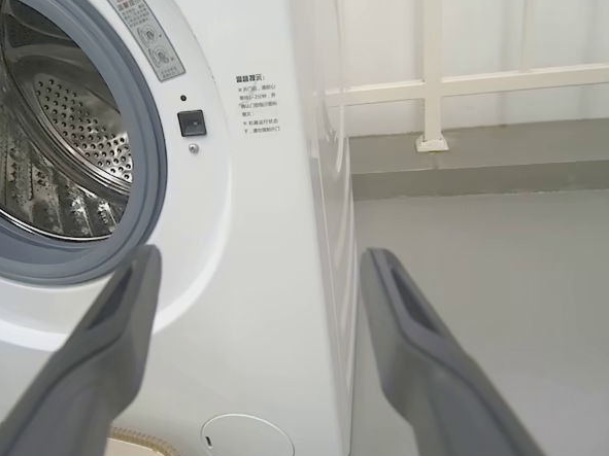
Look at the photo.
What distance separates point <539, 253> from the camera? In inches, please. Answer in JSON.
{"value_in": 38.9}
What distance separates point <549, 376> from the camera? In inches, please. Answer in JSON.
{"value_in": 29.0}
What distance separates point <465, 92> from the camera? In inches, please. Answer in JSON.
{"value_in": 45.0}
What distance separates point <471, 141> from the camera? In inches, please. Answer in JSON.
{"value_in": 49.8}
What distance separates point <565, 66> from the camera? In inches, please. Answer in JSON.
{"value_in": 45.2}
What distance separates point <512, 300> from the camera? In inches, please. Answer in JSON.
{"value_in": 35.0}
